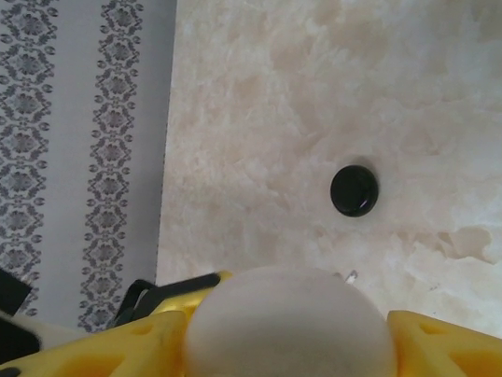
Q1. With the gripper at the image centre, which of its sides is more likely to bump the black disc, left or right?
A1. Right.

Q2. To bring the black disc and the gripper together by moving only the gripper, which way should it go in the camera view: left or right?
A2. Right.

